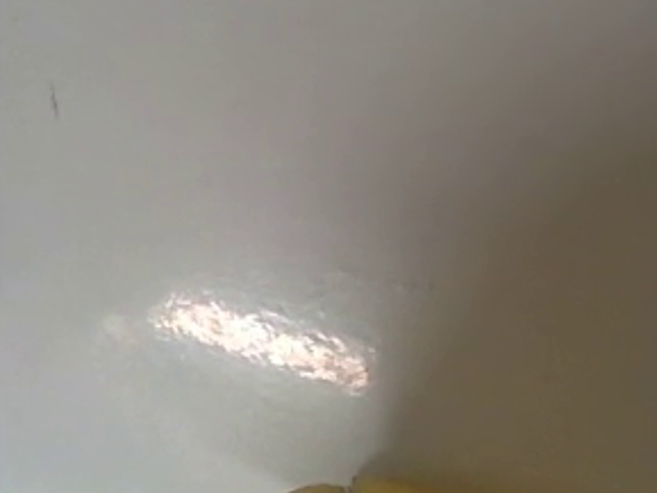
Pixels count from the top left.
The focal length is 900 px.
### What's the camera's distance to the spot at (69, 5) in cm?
9.6 centimeters

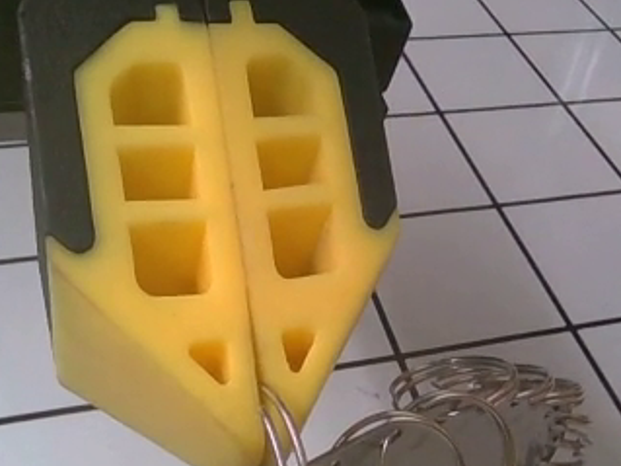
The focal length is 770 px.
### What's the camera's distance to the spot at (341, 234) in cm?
11.3 centimeters

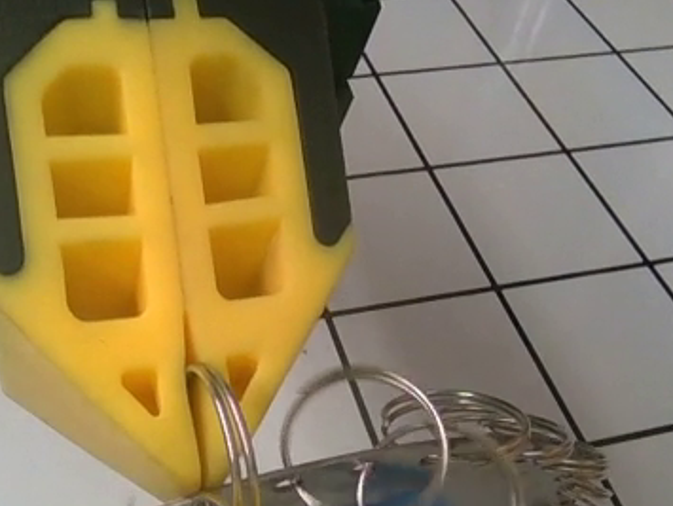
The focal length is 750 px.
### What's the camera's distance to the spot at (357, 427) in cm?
35.9 centimeters

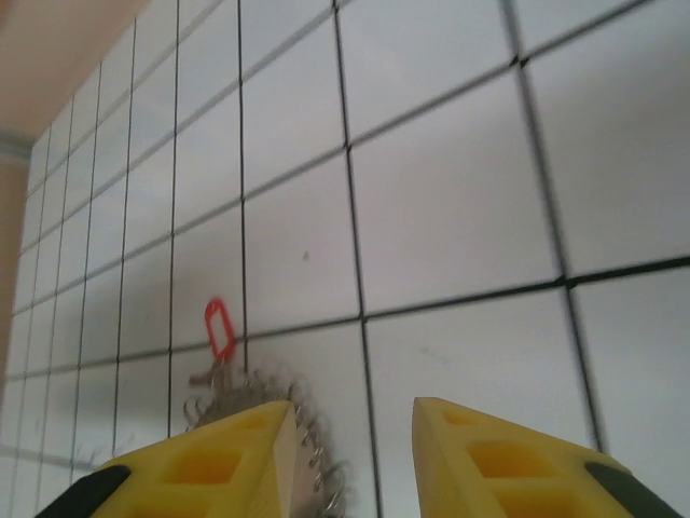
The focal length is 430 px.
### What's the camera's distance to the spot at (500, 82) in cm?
19.2 centimeters

